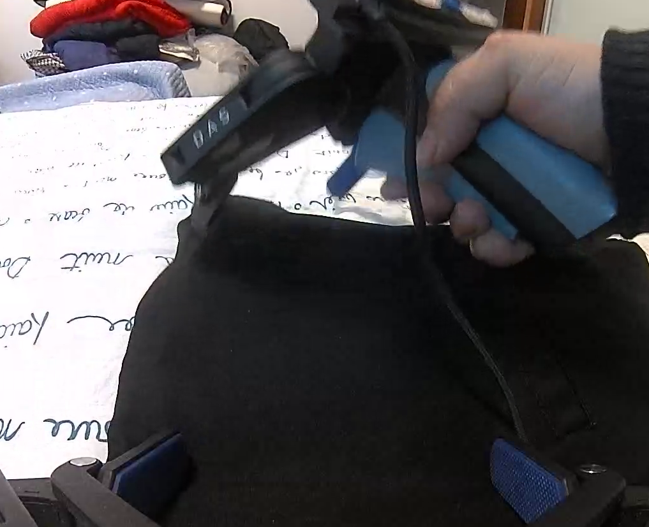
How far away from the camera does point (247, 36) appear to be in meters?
2.220

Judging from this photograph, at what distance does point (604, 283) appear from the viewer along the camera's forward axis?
216 mm

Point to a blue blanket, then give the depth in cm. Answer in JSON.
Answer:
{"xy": [52, 89], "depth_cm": 103.9}

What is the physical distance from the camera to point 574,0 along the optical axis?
3.876 ft

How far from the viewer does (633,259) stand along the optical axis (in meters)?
0.233

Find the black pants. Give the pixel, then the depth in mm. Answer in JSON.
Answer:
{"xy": [351, 360], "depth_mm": 170}

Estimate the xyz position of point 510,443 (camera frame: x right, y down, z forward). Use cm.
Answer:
(5.2, 4.9, 12.0)

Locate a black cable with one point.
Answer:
[475, 339]

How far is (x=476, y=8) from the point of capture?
0.187 m

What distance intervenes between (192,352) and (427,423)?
8.9cm

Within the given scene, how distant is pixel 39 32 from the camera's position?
1.711m

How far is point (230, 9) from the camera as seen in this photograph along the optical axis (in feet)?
7.345

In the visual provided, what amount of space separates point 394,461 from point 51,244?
0.817 feet

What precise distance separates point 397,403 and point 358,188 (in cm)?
24.4

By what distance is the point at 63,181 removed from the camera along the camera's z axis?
0.367m

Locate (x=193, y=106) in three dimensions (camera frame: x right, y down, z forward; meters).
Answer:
(-0.188, -0.229, 0.644)

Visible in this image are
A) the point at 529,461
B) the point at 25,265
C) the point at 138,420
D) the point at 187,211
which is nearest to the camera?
the point at 529,461

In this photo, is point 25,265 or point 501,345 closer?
point 501,345

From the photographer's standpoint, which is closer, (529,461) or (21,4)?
(529,461)

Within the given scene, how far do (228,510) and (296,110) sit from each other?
152 mm
